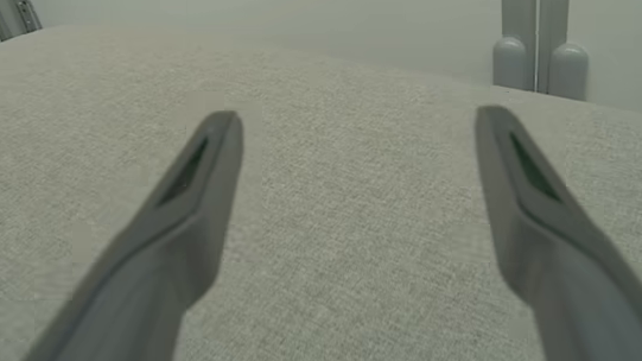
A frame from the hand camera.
### From where this photo was taken, how far away is the spot at x=137, y=333 (cm)?
7.1 cm

### Estimate how far the spot at x=12, y=290 lies from the spot at x=506, y=213 in the physical scene. Measure in cm.
25.6 cm

### depth check: the spot at x=370, y=135 vs the spot at x=180, y=12, which is farther
the spot at x=180, y=12

### How far into the scene is the spot at x=129, y=258, counting from the camera (cm)?
7.8 cm

### distance camera the spot at x=506, y=213
Measure in cm.
9.0 cm

### How far away from the viewer does the spot at x=12, y=290 sit (cm)?
27.8 cm

### the depth at the spot at x=150, y=52 (cm)?
48.0 cm

